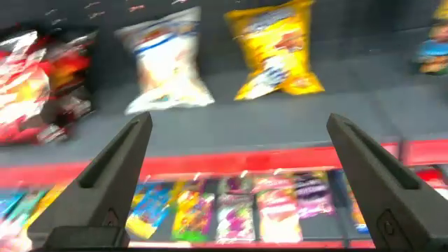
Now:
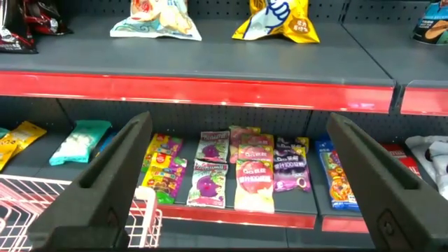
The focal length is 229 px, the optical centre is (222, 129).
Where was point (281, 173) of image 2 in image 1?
[305, 199]
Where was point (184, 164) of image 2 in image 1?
[212, 199]
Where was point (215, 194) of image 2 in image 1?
[244, 227]
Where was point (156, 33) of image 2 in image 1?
[170, 103]
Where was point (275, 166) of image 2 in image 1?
[298, 192]
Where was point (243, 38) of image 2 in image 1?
[248, 97]
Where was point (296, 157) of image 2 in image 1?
[317, 181]
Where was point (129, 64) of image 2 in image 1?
[154, 145]
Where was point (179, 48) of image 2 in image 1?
[194, 117]
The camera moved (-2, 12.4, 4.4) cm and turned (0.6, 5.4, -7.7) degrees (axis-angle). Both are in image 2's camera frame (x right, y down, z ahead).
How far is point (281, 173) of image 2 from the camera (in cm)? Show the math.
Same point in image 1: (305, 199)
Lens distortion: small
Corrected for the turn = (305, 199) rotated by (-0.6, -5.4, 7.7) degrees = (272, 209)
Parallax in y = 209 - 173 = 36 px
Pixels from centre = 209 - 129 = 80 px
Depth = (focal length * move down - pixels from centre * move ahead) / parallax = (229 * 12.4 - 80 * 4.4) / 36 = (2839.6 - 352) / 36 = 2487.6 / 36 = 69.1 cm
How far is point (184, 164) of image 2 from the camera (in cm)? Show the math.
Same point in image 1: (212, 199)
Lens distortion: small
Corrected for the turn = (212, 199) rotated by (-0.6, -5.4, 7.7) degrees = (181, 199)
Parallax in y = 199 - 164 = 35 px
Pixels from centre = 199 - 129 = 70 px
Depth = (focal length * move down - pixels from centre * move ahead) / parallax = (229 * 12.4 - 70 * 4.4) / 35 = (2839.6 - 308) / 35 = 2531.6 / 35 = 72.3 cm
